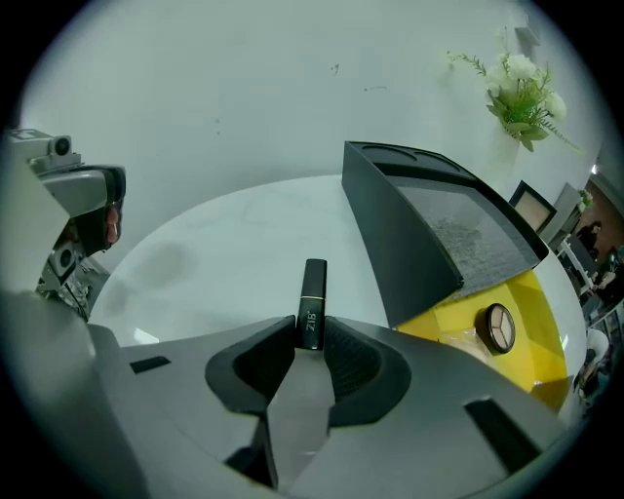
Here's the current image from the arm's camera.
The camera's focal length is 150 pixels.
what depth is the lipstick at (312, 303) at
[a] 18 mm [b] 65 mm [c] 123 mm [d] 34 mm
c
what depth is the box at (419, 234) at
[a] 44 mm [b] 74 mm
b
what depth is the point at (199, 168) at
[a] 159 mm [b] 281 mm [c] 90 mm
b
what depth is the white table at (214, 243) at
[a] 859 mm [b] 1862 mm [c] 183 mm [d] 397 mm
c
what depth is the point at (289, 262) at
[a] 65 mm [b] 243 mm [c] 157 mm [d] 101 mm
c
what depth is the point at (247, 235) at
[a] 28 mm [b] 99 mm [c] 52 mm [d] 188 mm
d
